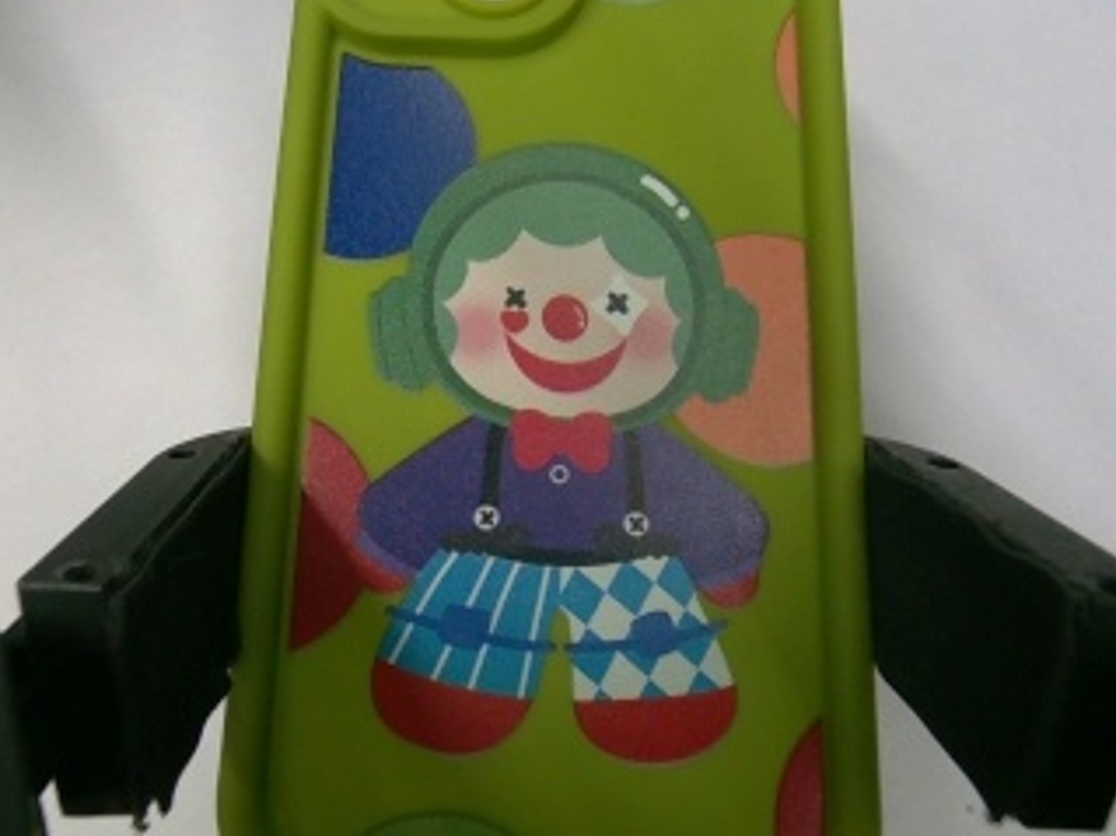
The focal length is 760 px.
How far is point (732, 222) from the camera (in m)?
0.084
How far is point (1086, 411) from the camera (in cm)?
14.1
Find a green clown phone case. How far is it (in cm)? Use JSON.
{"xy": [554, 431], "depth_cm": 8.1}
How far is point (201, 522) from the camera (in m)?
0.071
